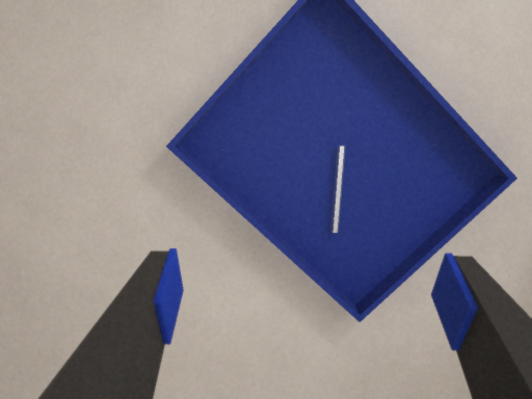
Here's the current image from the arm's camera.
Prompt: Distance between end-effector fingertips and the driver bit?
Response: 206 mm

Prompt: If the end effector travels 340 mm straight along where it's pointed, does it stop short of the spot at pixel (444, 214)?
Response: no

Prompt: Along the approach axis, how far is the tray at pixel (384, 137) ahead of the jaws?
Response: 201 mm

